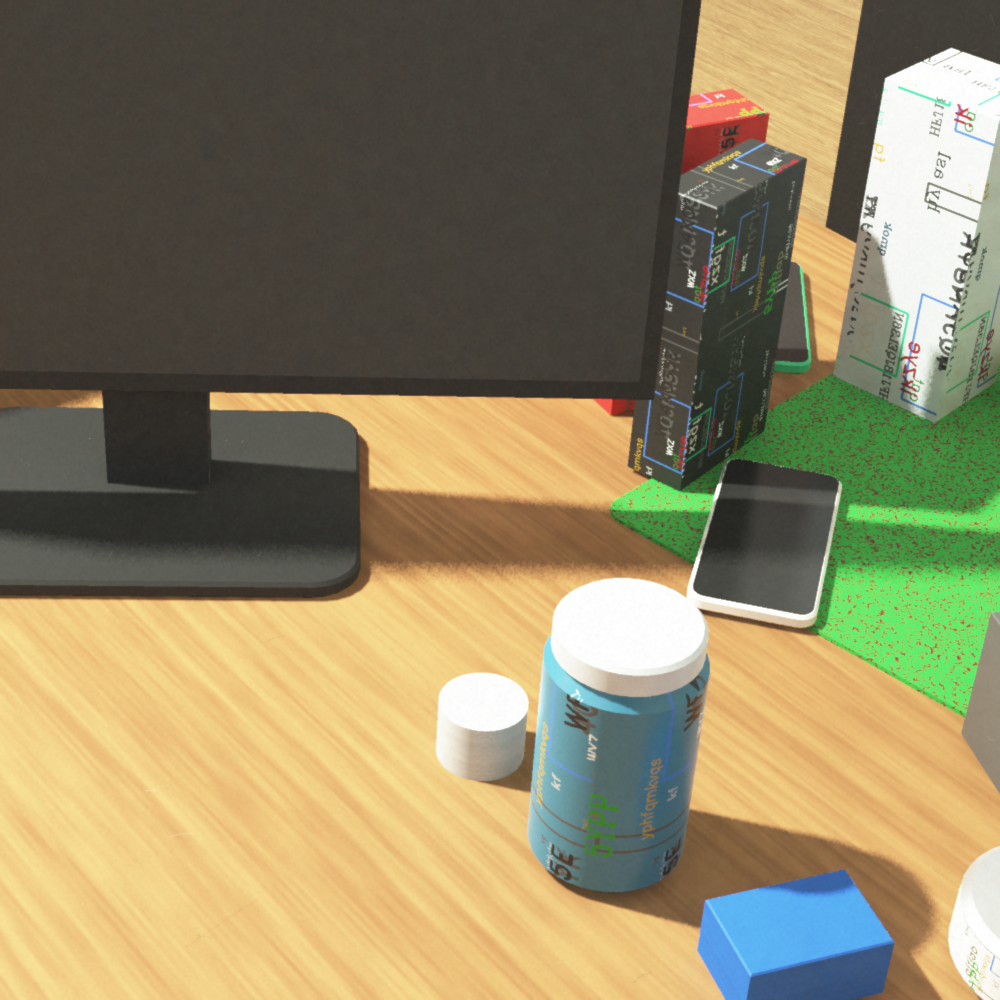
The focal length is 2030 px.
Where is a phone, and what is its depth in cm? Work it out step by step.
Pixel: (766, 543)
Endpoints: (705, 530), (828, 554)
Apparent size = √((828 - 705)² + (554 - 530)²) = 125 px
Physical size ≈ 6.7 cm
Depth = focal length · physical size / apparent size = 2030 · 6.7 / 125 = 108.8 cm
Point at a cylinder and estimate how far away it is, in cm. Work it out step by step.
Pixel: (481, 726)
Endpoints: (479, 780), (485, 673)
Apparent size = √((485 - 479)² + (780 - 673)²) = 107 px
Physical size ≈ 5.0 cm
Depth = focal length · physical size / apparent size = 2030 · 5.0 / 107 = 94.9 cm
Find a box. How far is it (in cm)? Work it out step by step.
Pixel: (929, 242)
Endpoints: (908, 410), (971, 55)
Apparent size = √((971 - 908)² + (410 - 55)²) = 361 px
Physical size ≈ 21.2 cm
Depth = focal length · physical size / apparent size = 2030 · 21.2 / 361 = 119.2 cm
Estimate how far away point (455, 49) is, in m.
0.969
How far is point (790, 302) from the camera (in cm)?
133.0
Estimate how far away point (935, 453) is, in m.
1.197
